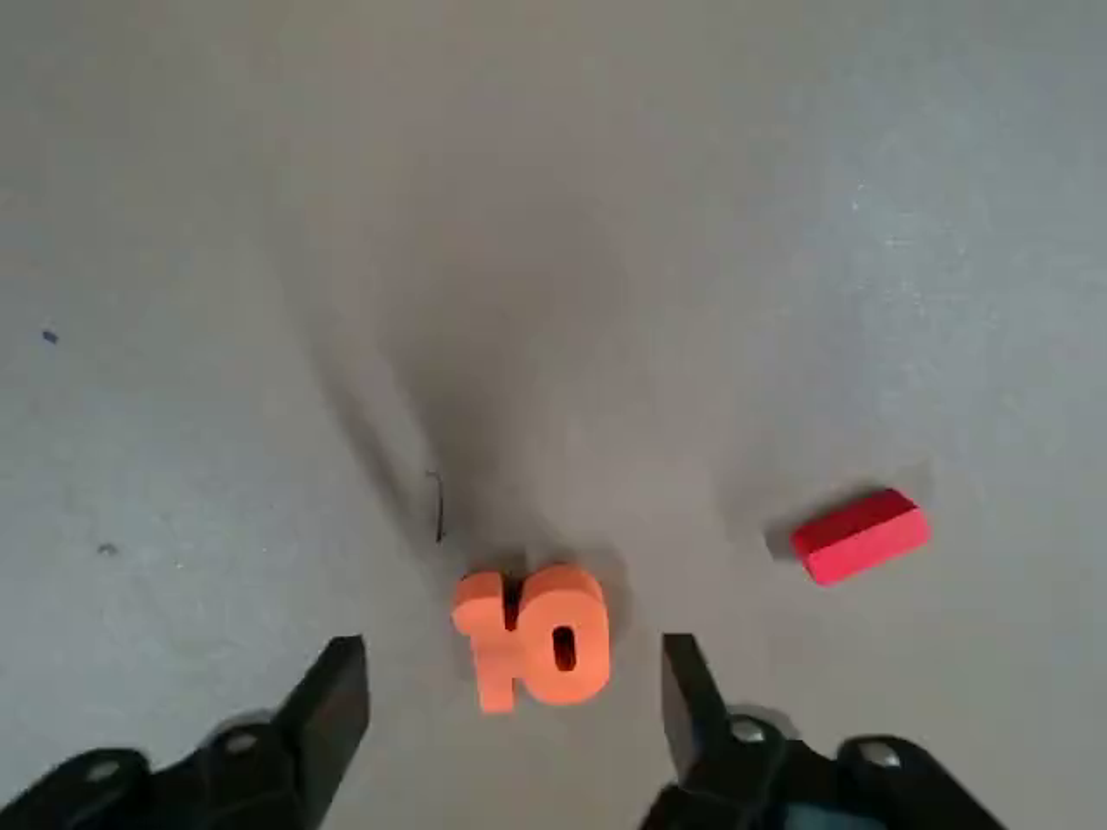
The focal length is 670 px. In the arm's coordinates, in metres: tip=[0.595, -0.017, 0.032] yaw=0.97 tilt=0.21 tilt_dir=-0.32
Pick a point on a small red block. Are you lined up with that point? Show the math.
Small red block: pixel (870, 531)
Spot straight below the gripper: (519, 616)
Gap right in the image ≈ 0.092 m
Gap up in the image ≈ 0.018 m
Image right, in the arm's axes = (cos(yaw), sin(yaw)) = (cos(0.97), sin(0.97)) = (0.565, 0.825)
Image up, in the arm's axes = (-sin(yaw), cos(yaw)) = (-0.825, 0.565)
Move = gap right · image right + gap up · image up = 0.092 · (0.565, 0.825) + 0.018 · (-0.825, 0.565) = (0.037, 0.086) m
New position = tip + move = (0.595, -0.017) + (0.037, 0.086) = (0.632, 0.069) m
Length of the move = √(0.037² + 0.086²) = 0.094 m
Lined up (within 0.02 m)? 0.094 ≥ 0.02, so no
